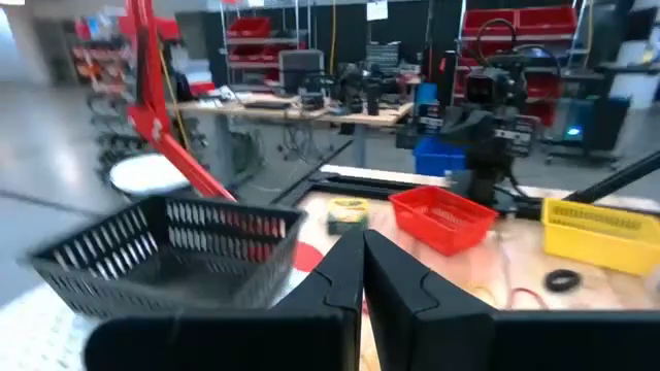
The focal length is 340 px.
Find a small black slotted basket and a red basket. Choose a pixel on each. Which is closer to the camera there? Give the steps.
Small black slotted basket: at (182, 254), depth ≈ 29.8 cm
Red basket: at (436, 227), depth ≈ 52.9 cm
Depths: 29.8 < 52.9
Closer to the camera: small black slotted basket
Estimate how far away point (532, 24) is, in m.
3.564
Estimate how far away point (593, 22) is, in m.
3.379
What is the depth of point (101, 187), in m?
2.843
